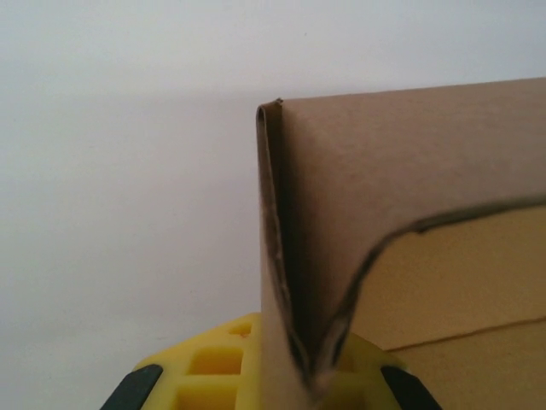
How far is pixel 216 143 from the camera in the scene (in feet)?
0.855

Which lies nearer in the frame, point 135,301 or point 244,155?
point 135,301

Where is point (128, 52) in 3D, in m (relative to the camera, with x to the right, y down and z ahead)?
(-0.121, -0.130, 0.284)

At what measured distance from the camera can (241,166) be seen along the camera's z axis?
0.255 meters

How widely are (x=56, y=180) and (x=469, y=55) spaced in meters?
0.428

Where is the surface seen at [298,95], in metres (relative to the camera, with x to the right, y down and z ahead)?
(0.025, -0.098, 0.298)

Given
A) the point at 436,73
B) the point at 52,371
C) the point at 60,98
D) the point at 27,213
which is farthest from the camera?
the point at 436,73

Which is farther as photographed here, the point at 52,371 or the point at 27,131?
the point at 27,131

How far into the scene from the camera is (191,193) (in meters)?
0.238

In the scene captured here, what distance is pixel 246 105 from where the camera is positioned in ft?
0.925

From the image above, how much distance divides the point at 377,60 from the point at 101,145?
10.76 inches

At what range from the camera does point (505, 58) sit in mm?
385

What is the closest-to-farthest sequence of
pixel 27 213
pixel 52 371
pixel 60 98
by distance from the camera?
pixel 52 371, pixel 27 213, pixel 60 98

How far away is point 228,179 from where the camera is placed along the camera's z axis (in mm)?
249

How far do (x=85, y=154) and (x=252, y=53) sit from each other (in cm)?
17.3

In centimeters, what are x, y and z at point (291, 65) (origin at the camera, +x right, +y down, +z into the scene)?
(2.0, -13.1, 31.3)

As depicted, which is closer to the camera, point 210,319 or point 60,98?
point 210,319

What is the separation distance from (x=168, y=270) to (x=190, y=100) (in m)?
0.141

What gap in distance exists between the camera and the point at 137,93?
267mm

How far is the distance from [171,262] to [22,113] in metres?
0.158

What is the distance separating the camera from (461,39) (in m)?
0.385

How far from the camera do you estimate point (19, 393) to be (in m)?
0.172
